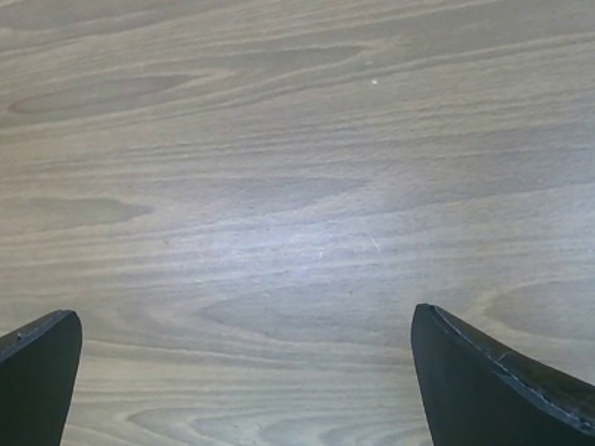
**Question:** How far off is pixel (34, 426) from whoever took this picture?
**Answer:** Approx. 11.4 cm.

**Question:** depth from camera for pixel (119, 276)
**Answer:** Approx. 36.0 cm.

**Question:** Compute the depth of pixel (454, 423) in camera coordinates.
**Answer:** Approx. 11.8 cm.

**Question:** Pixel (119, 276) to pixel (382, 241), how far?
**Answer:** Approx. 16.8 cm.

